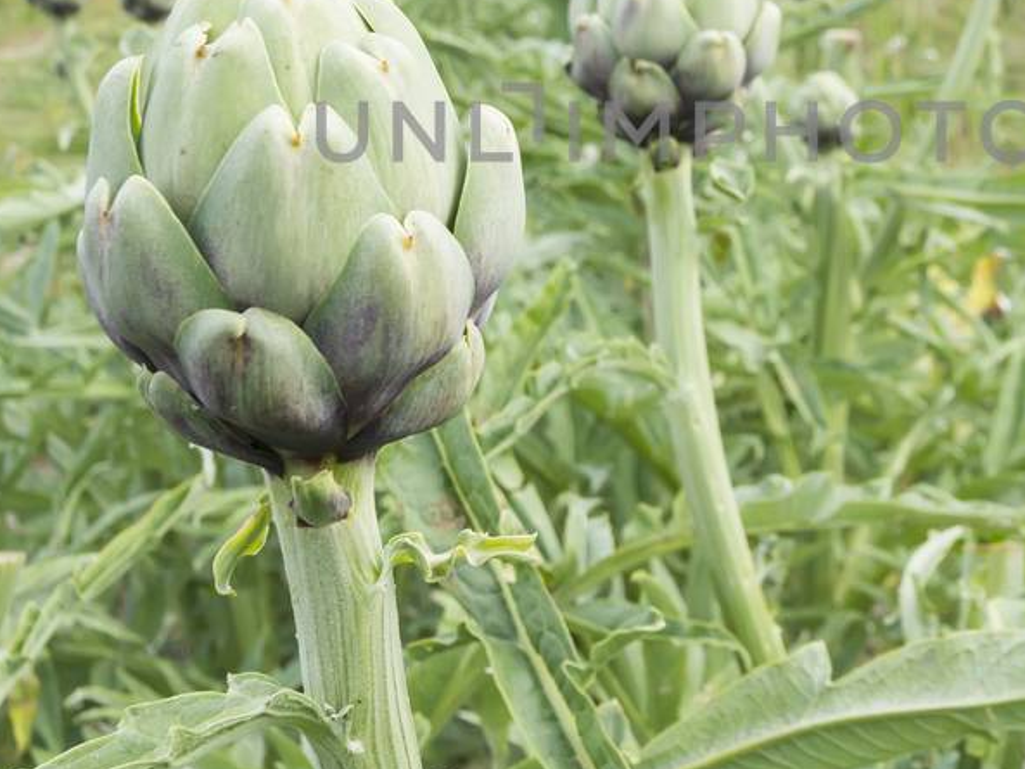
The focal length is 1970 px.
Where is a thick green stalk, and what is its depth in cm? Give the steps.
Position in the image: (697, 410)
Edge pixels: (652, 161), (752, 666)
Size in the image = √((752 − 652)² + (666 − 161)²) = 515 px
Real size ≈ 17.7 cm
Depth = focal length × real size / size in the image = 1970 × 17.7 / 515 = 67.7 cm
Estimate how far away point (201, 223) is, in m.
0.423
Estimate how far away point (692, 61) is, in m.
0.718
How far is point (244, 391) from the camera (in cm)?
41.1
